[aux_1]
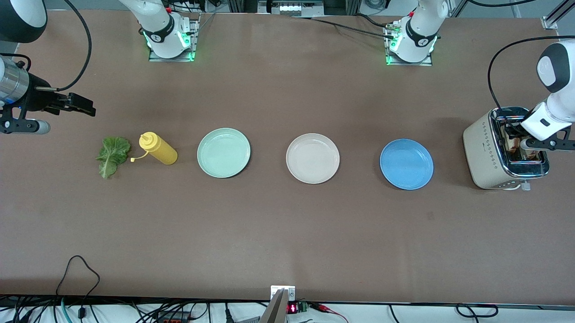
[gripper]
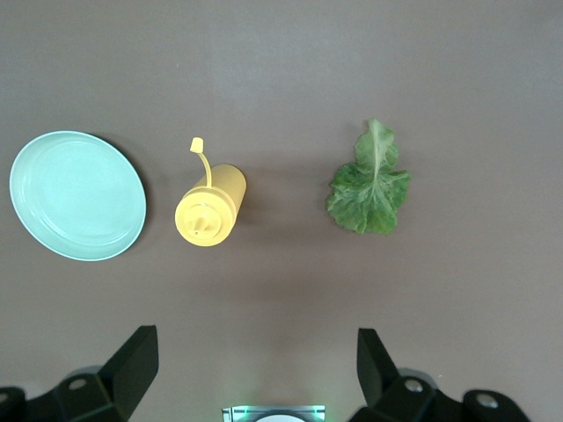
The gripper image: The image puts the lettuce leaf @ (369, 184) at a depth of 50 centimetres.
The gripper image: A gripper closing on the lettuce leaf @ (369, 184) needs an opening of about 11 centimetres.
